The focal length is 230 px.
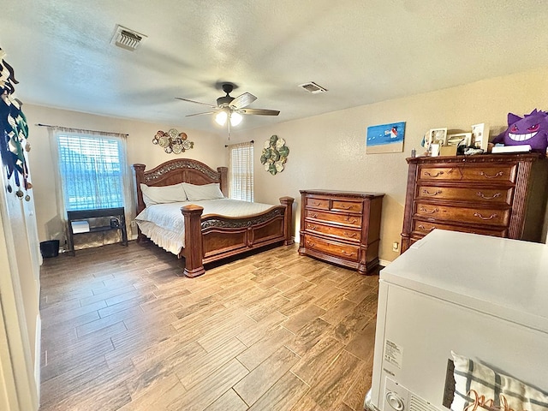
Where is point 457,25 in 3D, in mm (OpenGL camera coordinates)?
(1227, 1204, -1504)

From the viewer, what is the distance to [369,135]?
10.6ft

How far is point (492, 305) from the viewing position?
2.52 feet

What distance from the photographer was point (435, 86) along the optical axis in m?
2.55

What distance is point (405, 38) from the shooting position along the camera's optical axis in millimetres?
1654

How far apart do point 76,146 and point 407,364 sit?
5100 millimetres

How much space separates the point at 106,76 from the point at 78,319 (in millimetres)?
2421

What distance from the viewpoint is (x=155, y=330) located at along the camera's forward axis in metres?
1.93

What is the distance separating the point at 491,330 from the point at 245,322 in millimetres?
1734

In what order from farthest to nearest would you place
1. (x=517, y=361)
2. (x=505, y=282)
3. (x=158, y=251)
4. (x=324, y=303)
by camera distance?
(x=158, y=251)
(x=324, y=303)
(x=505, y=282)
(x=517, y=361)

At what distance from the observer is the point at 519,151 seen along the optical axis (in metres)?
1.94

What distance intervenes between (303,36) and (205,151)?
4.15m

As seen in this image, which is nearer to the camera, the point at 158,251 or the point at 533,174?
the point at 533,174

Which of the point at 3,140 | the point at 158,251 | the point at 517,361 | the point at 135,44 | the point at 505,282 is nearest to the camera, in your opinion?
the point at 517,361

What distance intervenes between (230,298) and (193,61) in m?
2.35

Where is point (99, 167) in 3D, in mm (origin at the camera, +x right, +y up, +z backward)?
(-3105, 679, -4012)

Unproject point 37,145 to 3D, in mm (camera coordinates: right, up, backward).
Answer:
(-3667, 922, -3486)

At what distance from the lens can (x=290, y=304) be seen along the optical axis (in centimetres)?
232

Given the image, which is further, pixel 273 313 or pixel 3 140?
pixel 273 313

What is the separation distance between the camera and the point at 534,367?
0.72 m

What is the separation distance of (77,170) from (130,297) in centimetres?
275

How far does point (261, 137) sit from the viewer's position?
4.79 meters

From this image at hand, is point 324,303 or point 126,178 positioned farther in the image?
point 126,178
